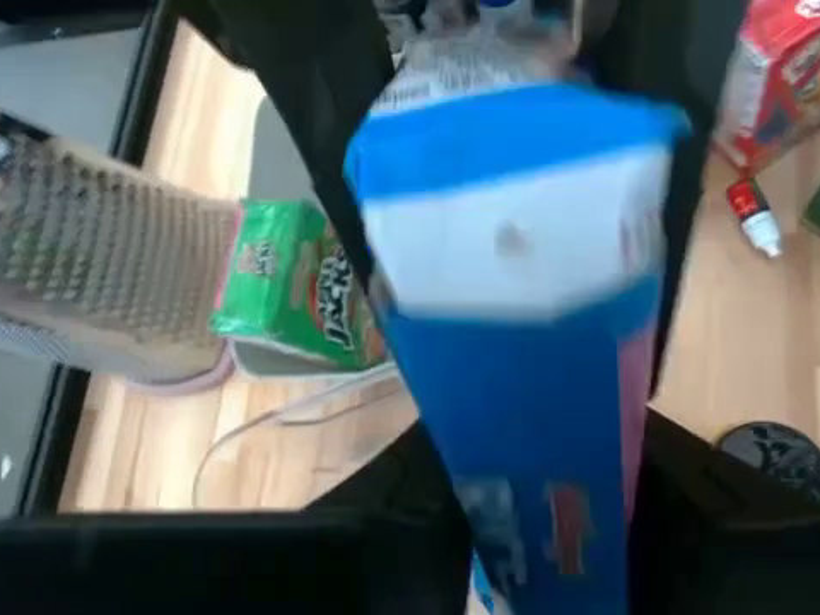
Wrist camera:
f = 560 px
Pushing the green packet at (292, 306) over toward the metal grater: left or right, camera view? Left
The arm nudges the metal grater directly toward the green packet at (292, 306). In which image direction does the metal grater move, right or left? Right
